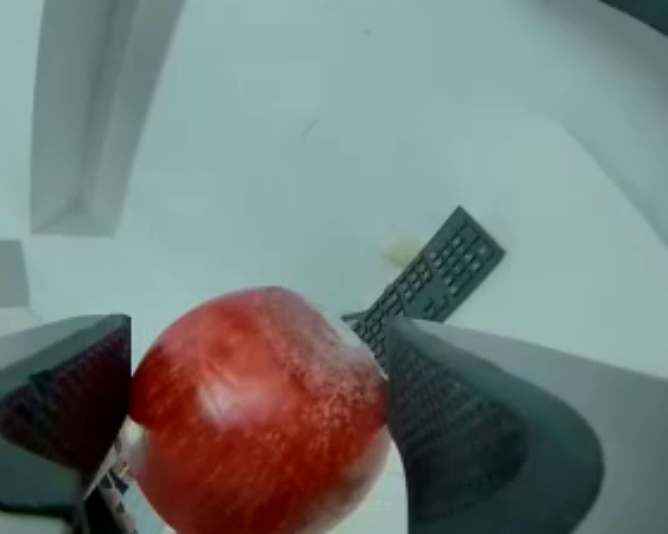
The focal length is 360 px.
- Find an apple. Give the pixel, then the depth in inches.
= (x=258, y=420), 3 inches
- Which object lies further away from the lens, the spot at (x=256, y=237) or the spot at (x=146, y=284)?
= spot at (x=146, y=284)
